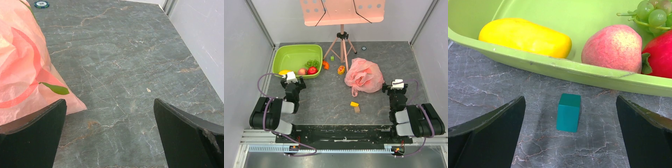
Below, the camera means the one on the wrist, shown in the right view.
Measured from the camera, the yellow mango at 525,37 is 18.9 cm away.
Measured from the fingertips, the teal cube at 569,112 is 4.0 cm away.
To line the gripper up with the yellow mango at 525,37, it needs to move 5.4 cm to the left.
